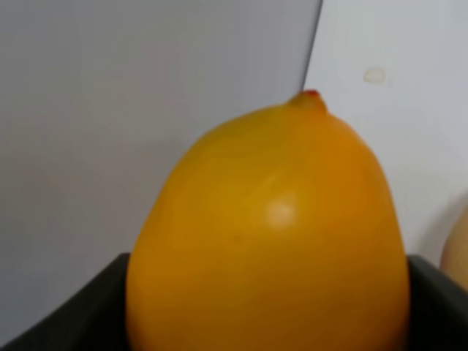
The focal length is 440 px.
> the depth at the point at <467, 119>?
19.7 centimeters
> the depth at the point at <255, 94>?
24.9 centimeters
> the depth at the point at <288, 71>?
24.1 centimeters
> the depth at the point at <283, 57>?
24.2 centimeters
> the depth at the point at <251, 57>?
25.1 centimeters
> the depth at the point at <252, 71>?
25.0 centimeters
